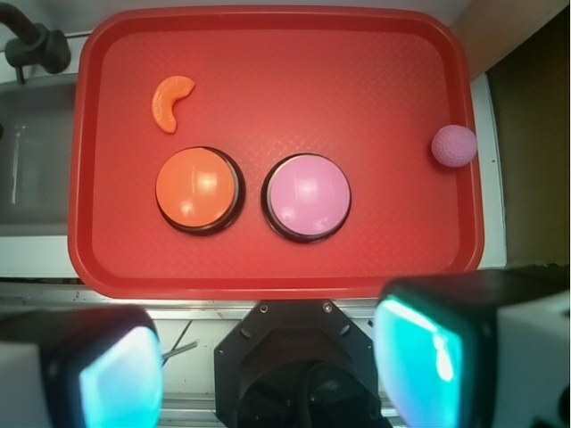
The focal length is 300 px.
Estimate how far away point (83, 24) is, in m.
0.340
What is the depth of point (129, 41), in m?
0.327
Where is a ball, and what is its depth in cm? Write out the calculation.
Pixel: (454, 145)
Edge pixels: (431, 146), (476, 146)
Size in the image = 476 - 431 = 45 px
Physical size ~ 4.4 cm
Depth = focal length * physical size / size in the image = 300 * 4.4 / 45 = 29.3 cm
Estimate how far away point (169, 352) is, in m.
0.303
